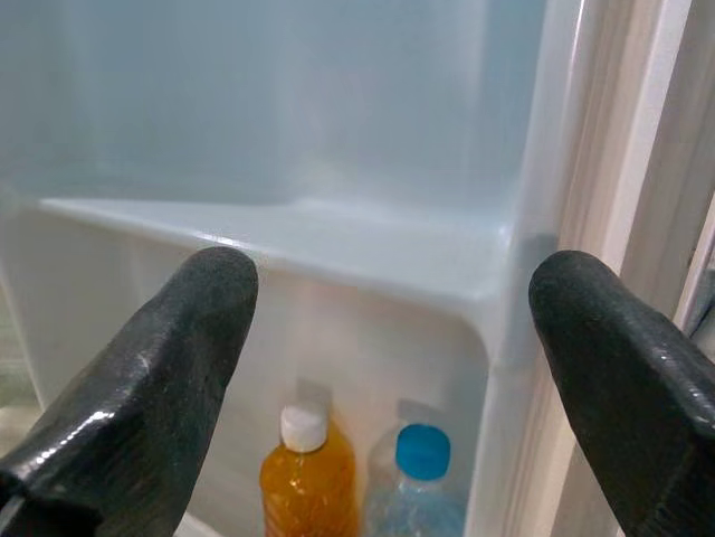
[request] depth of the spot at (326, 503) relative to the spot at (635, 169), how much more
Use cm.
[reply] The spot at (326, 503) is farther by 13 centimetres.
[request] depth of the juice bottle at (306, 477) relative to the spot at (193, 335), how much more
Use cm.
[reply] The juice bottle at (306, 477) is farther by 19 centimetres.
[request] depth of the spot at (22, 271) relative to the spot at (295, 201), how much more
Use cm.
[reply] The spot at (22, 271) is farther by 6 centimetres.
